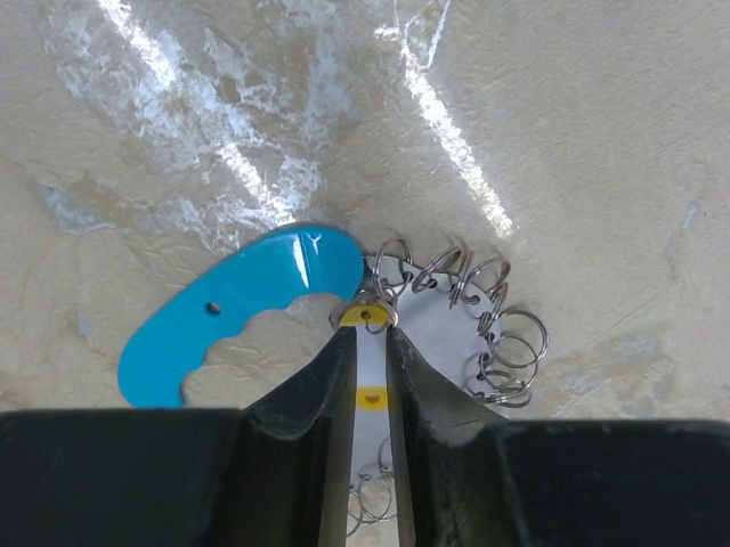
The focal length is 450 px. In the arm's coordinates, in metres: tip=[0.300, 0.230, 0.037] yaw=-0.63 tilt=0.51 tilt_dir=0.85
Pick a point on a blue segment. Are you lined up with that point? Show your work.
Blue segment: pixel (300, 261)
Where the gripper would land: (367, 304)
Offset right in the picture ~ -0.024 m
Offset up in the picture ~ 0.018 m
Picture right, in the arm's axes = (cos(yaw), sin(yaw)) = (cos(-0.63), sin(-0.63)) = (0.808, -0.589)
Picture up, in the arm's axes = (-sin(yaw), cos(yaw)) = (0.589, 0.808)
Move = offset right * picture right + offset up * picture up = -0.024 * (0.808, -0.589) + 0.018 * (0.589, 0.808) = (-0.009, 0.029) m
Goal = tip + move = (0.300, 0.230) + (-0.009, 0.029) = (0.291, 0.259) m
Distance to move = sqrt((-0.009)**2 + 0.029**2) = 0.030 m
Lined up (within 0.02 m)? 0.030 >= 0.02, so no
